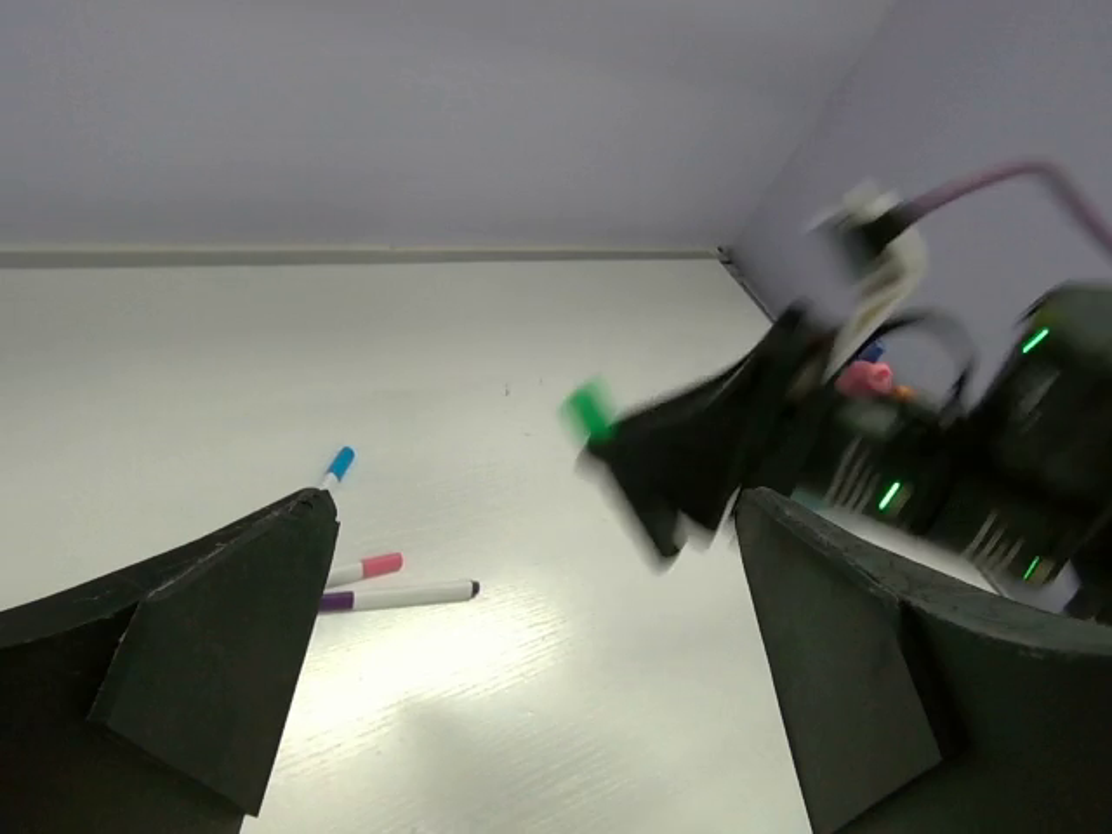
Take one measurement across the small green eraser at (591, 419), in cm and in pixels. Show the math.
Actual size ≈ 2.9 cm
Edges: (579, 388), (599, 440)
Apparent size = √((599 − 579)² + (440 − 388)²) = 56 px
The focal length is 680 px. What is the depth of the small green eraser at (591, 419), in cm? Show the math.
Depth = focal length × actual size ÷ apparent size = 680 × 2.9 ÷ 56 = 35.2 cm
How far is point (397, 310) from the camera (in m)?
0.67
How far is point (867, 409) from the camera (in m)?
0.28
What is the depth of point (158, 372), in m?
0.52
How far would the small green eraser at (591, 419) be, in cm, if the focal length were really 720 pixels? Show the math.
Depth = focal length × actual size ÷ apparent size = 720 × 2.9 ÷ 56 = 37.3 cm
